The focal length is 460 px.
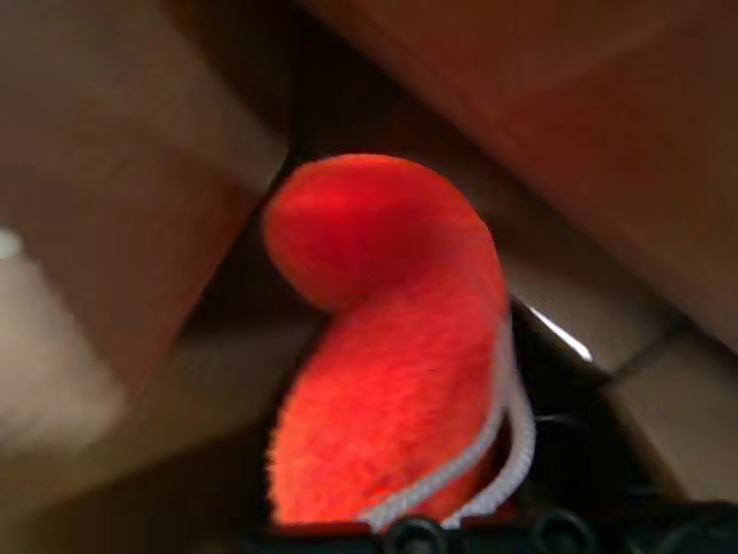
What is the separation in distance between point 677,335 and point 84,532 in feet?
0.345

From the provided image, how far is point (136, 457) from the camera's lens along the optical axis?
0.082 meters

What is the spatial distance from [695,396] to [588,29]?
0.229 feet

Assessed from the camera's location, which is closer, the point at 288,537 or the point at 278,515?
the point at 288,537

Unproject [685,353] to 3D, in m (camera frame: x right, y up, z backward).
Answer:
(0.063, -0.015, -0.088)

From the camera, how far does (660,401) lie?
0.084 metres

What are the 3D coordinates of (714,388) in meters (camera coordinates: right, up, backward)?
(0.066, -0.021, -0.085)

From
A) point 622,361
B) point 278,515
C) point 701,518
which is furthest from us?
point 622,361

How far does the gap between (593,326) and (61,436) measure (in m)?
0.096

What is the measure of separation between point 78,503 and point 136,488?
0.012m

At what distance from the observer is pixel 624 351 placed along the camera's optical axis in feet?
0.293

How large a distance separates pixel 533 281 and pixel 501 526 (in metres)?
0.063

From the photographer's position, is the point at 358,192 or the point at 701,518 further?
the point at 358,192

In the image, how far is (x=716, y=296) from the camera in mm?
94

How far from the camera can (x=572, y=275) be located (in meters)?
0.091

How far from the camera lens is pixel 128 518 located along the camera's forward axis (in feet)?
0.209

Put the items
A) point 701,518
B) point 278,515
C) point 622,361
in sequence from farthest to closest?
point 622,361 > point 278,515 > point 701,518

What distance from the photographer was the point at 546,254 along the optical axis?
93 mm

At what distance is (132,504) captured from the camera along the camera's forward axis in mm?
65

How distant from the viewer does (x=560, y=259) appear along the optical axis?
0.092 m

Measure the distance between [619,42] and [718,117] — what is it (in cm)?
2.3

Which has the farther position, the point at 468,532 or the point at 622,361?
the point at 622,361

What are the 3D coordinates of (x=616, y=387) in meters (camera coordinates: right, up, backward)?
(0.048, -0.021, -0.087)
